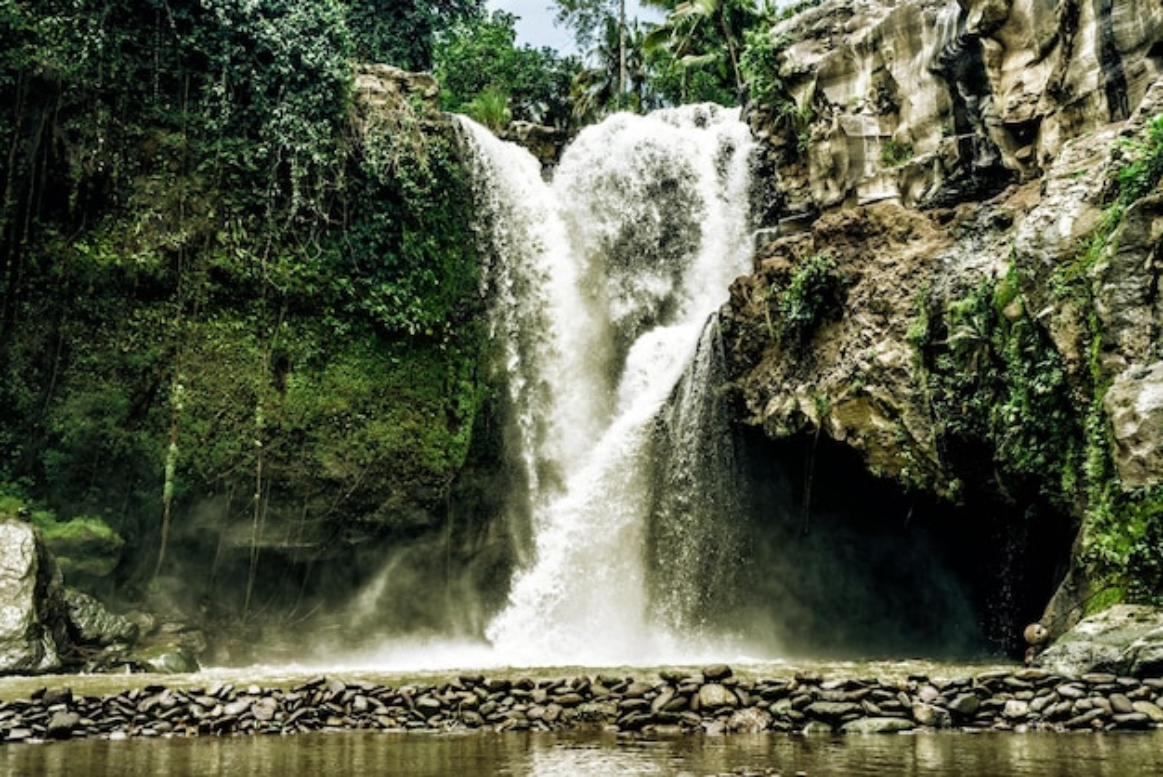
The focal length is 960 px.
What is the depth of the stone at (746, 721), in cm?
744.1
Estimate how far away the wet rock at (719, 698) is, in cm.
776.2
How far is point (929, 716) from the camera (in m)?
7.375
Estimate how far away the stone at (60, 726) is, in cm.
767.2
